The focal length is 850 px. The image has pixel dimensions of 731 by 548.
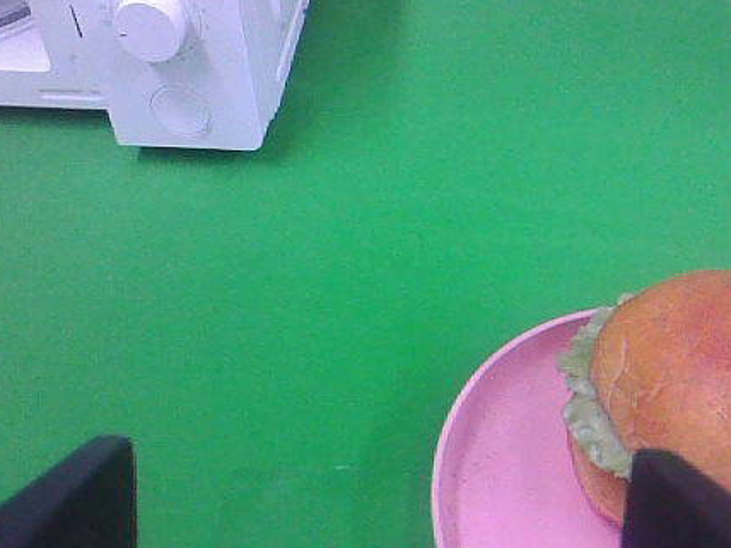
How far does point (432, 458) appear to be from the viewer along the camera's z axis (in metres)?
0.395

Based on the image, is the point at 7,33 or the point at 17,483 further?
the point at 7,33

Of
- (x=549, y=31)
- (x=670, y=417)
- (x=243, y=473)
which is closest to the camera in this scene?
(x=670, y=417)

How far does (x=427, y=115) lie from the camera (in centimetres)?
56.2

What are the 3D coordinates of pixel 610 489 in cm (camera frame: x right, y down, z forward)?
(9.9, 8.7, 34.3)

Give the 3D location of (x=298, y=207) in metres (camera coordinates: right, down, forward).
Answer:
(-0.040, -0.040, 0.508)

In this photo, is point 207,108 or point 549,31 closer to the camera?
point 207,108

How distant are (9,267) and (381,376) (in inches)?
8.65

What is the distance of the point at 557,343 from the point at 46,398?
0.250 meters

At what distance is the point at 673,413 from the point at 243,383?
21.0 centimetres

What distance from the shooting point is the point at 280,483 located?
389 mm

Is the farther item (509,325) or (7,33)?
(7,33)

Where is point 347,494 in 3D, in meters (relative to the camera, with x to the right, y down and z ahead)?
(-0.008, 0.099, 0.384)

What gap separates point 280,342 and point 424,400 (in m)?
0.081

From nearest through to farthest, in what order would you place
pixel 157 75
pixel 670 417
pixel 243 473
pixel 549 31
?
1. pixel 670 417
2. pixel 243 473
3. pixel 157 75
4. pixel 549 31

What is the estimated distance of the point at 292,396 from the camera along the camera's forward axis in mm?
420

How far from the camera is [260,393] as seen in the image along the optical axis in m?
0.422

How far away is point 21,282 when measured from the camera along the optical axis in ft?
1.555

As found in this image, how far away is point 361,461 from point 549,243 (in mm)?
174

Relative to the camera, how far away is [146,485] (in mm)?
390

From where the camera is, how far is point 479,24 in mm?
631

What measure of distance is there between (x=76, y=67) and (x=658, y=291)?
339mm

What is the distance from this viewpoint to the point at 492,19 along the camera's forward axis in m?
0.634
